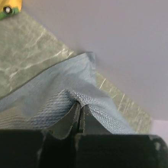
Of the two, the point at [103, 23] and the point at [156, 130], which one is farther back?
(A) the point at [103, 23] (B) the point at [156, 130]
B

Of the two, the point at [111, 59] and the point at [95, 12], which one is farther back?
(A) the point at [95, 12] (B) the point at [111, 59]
B

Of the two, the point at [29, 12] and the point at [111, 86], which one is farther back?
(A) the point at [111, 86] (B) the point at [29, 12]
A

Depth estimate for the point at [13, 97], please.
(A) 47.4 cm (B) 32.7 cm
B

